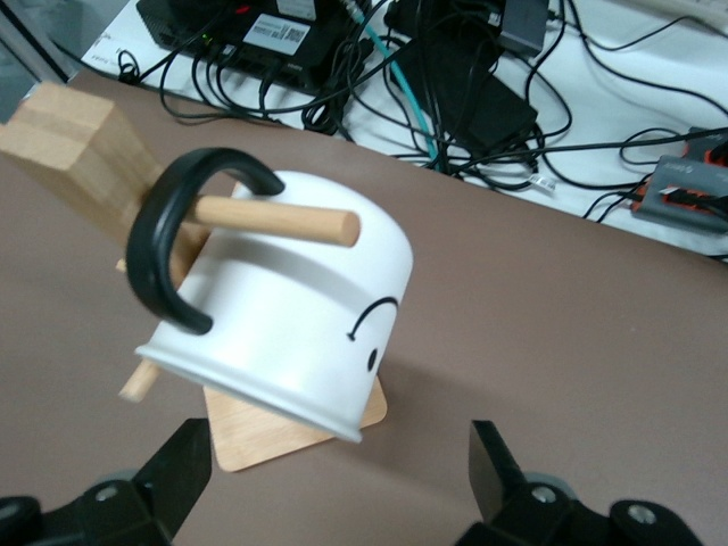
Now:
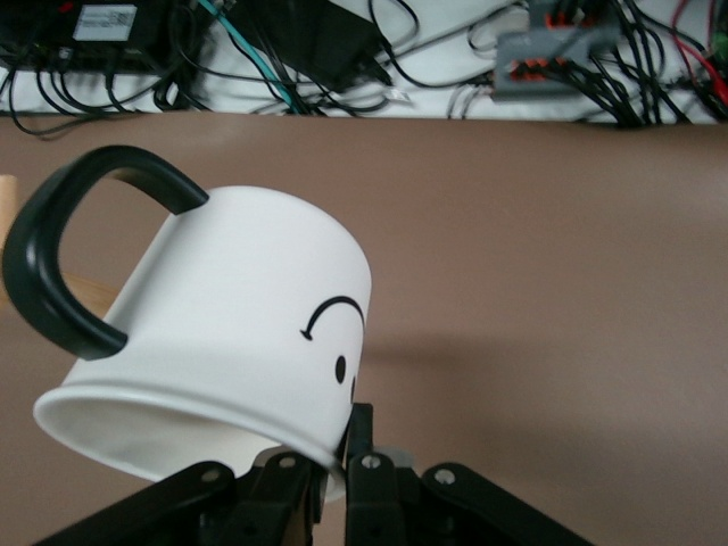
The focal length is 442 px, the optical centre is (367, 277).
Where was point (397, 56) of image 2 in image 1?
[548, 147]
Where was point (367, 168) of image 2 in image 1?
[498, 244]
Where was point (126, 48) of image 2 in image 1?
[289, 62]
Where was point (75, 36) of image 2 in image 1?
[245, 39]
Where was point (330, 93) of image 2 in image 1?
[475, 161]
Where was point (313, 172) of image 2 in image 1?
[443, 232]
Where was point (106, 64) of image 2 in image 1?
[263, 70]
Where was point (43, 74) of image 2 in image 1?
[201, 63]
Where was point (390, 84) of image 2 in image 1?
[535, 170]
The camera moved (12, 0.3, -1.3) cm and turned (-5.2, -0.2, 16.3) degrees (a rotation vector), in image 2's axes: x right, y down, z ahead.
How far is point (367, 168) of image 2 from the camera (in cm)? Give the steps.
In image 1: (498, 244)
Lens distortion: small
Corrected for the turn = (498, 244) rotated by (5.2, 0.2, -16.3) degrees = (481, 167)
Parallax in x = 481 - 367 = 114 px
Pixels from centre = 481 - 367 = 114 px
Depth = (focal length · move right - pixels from centre · move ahead) / parallax = (442 · 12 - 114 · (-1.3)) / 114 = (5304 - (-148.2)) / 114 = 5452.2 / 114 = 47.8 cm
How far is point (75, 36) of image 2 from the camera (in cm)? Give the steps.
In image 1: (245, 39)
Lens distortion: small
Corrected for the turn = (245, 39) rotated by (5.2, 0.2, -16.3) degrees = (170, 32)
Parallax in x = 170 - 75 = 95 px
Pixels from centre = 170 - 367 = -197 px
Depth = (focal length · move right - pixels from centre · move ahead) / parallax = (442 · 12 - (-197) · (-1.3)) / 95 = (5304 - 256.1) / 95 = 5047.9 / 95 = 53.1 cm
